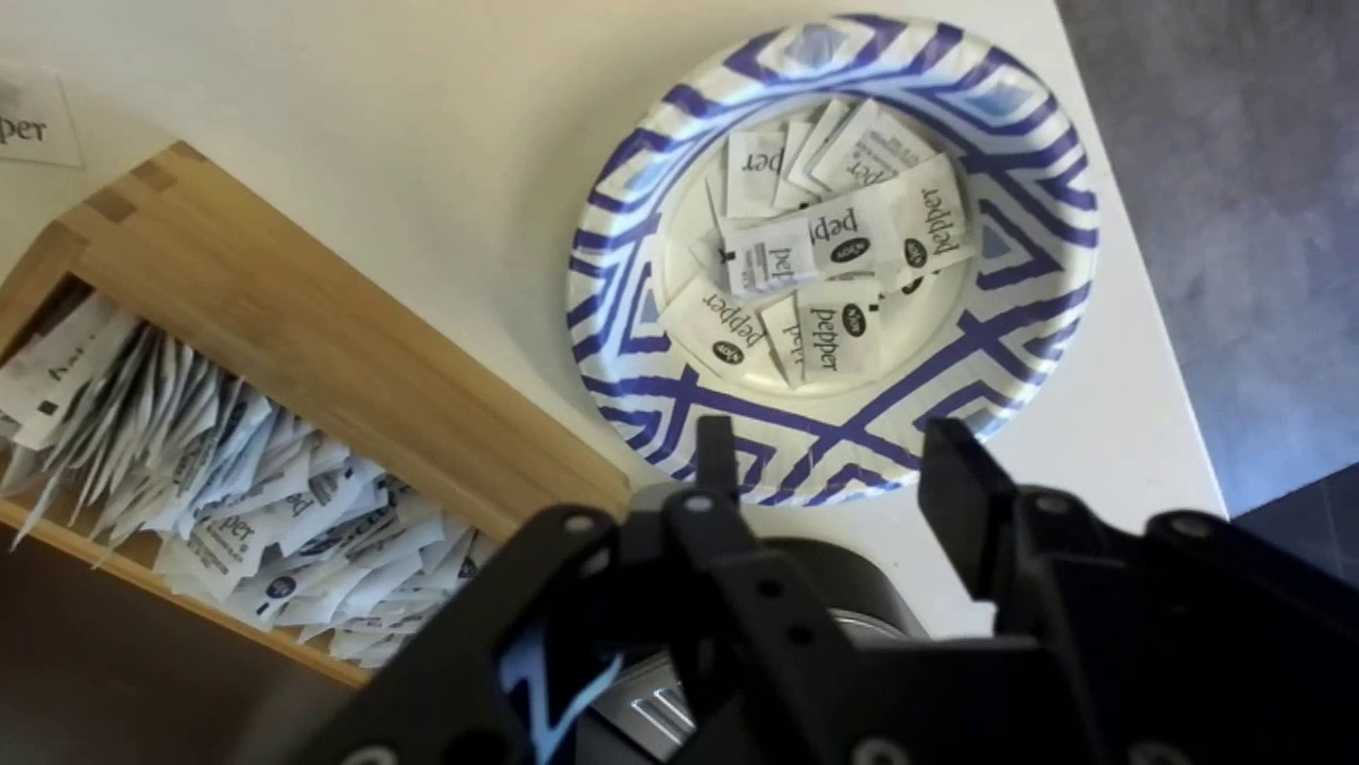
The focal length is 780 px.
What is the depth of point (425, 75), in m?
0.21
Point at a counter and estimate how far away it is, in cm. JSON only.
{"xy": [426, 128], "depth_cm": 21.6}
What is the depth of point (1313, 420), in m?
1.37
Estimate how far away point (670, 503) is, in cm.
12.6
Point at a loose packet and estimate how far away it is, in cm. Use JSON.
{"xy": [37, 118], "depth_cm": 20.5}
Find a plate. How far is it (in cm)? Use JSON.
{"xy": [1036, 245], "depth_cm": 22.1}
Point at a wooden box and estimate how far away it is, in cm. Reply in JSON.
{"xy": [351, 352], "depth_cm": 20.1}
